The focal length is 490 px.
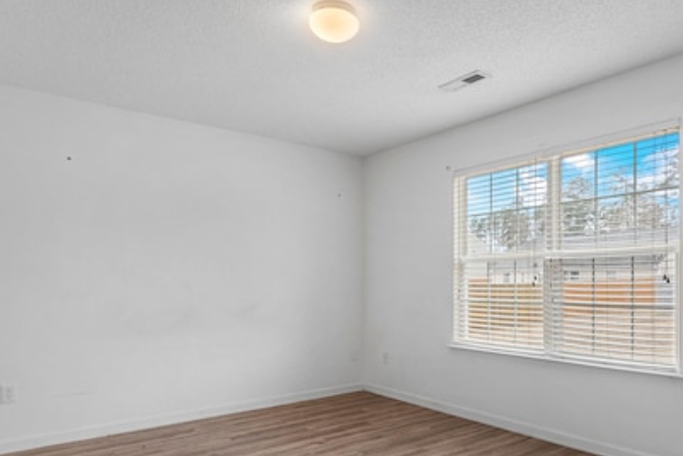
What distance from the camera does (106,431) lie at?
13.4 ft

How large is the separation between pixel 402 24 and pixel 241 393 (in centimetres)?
360

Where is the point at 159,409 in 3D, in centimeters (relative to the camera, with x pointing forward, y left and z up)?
(435, 157, -160)

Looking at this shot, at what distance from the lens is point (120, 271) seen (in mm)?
4341

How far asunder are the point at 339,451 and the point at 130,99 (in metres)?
3.22

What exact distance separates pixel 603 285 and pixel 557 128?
127 centimetres

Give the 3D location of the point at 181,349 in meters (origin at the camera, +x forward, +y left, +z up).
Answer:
(4.53, 1.42, -1.12)

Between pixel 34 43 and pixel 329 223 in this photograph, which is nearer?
pixel 34 43

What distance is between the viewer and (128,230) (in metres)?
4.41

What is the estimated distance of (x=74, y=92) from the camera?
4160 millimetres

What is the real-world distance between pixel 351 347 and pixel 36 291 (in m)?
3.04

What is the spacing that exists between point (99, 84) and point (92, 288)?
159 centimetres

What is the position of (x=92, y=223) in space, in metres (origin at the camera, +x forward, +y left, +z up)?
(4.27, 1.99, 0.01)

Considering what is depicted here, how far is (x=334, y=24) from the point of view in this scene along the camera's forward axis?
2.77 meters

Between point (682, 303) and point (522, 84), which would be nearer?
point (682, 303)

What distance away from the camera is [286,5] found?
2.81 m

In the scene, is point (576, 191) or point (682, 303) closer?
point (682, 303)

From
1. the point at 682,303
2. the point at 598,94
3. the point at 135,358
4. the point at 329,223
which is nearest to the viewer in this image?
the point at 682,303

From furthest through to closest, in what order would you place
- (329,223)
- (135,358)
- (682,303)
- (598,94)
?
(329,223), (135,358), (598,94), (682,303)

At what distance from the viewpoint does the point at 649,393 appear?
299 centimetres

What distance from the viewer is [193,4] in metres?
2.83

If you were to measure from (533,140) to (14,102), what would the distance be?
3986 millimetres

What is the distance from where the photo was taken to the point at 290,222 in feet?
17.4
